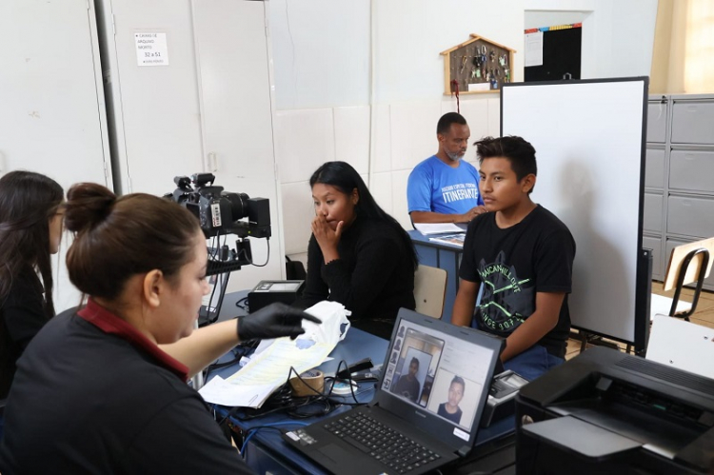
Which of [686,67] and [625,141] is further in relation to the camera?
[686,67]

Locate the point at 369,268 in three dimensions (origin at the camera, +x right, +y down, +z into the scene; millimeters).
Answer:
(46, 112, 2412)

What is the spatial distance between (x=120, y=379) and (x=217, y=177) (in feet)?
8.93

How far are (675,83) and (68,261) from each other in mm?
5173

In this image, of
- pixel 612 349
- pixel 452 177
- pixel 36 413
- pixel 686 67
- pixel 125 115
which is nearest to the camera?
pixel 36 413

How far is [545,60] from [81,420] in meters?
5.50

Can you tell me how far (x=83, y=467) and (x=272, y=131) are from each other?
2.93 meters

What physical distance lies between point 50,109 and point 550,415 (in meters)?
2.84

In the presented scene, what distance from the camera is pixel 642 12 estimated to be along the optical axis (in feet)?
18.6

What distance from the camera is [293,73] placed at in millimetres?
4316

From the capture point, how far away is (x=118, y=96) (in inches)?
133

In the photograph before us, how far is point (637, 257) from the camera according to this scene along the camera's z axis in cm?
242

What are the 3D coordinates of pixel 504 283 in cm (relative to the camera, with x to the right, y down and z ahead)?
(51, 16, 234)

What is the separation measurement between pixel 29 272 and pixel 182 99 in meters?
1.75

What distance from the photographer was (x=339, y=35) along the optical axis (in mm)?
4484

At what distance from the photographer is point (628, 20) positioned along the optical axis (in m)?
5.78

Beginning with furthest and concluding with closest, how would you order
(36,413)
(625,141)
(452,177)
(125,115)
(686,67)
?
(686,67)
(452,177)
(125,115)
(625,141)
(36,413)

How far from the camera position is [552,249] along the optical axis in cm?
223

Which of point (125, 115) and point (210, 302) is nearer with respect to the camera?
point (210, 302)

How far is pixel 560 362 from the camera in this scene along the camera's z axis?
7.38 feet

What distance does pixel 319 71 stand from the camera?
443 centimetres

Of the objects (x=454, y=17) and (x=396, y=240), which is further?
(x=454, y=17)

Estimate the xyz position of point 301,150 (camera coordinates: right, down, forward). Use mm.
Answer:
(-359, -559, 4363)
